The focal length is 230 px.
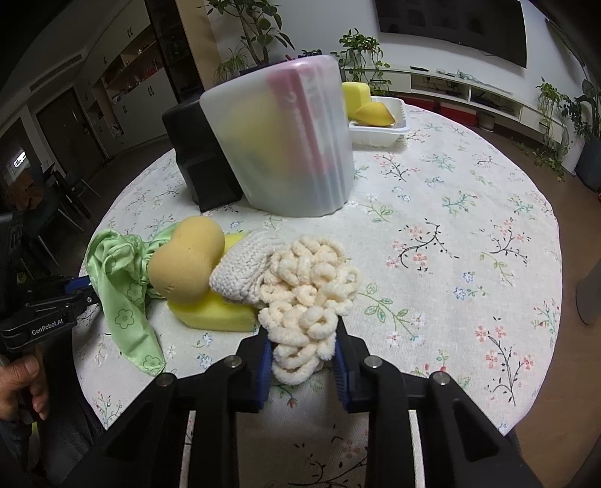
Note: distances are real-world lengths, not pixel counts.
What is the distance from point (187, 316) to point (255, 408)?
0.287 feet

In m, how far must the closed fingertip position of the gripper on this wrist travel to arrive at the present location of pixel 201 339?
0.071

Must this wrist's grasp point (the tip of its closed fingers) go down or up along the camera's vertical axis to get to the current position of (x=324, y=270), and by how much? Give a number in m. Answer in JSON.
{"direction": "up", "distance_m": 0.032}

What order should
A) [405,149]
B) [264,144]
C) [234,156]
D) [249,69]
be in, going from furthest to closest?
[249,69]
[405,149]
[234,156]
[264,144]

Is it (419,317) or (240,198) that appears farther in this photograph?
(240,198)

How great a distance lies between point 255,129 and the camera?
14.2cm

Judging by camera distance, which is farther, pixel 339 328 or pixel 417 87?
pixel 417 87

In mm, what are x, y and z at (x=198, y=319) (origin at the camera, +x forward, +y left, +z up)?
(129, 63, -36)

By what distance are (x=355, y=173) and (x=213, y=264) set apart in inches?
6.76

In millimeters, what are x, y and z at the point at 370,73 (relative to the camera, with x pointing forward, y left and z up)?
(1223, -512, 1383)

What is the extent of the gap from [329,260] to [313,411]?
0.081 m

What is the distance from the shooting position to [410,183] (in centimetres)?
20.0

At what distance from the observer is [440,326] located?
0.381ft

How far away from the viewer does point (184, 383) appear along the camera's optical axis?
67mm

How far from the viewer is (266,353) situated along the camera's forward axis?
0.087 meters

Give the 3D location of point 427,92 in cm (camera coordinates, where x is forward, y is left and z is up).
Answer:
(124.0, -99.3, 132.1)

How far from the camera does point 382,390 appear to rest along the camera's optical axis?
6.1 cm

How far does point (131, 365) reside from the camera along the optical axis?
12.9cm

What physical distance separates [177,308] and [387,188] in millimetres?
200

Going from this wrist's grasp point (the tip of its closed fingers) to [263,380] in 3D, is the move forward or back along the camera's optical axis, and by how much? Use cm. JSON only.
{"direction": "back", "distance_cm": 5.5}

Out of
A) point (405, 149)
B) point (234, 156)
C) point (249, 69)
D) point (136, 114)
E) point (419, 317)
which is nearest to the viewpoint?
point (419, 317)

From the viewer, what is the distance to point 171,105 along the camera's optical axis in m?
1.997

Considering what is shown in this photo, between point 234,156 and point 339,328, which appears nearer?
point 339,328

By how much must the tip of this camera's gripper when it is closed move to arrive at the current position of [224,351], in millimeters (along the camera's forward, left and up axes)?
(2, 49, -20)

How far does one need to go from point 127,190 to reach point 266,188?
36.3cm

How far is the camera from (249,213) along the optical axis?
0.211 metres

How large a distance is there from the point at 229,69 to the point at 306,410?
2.535 metres
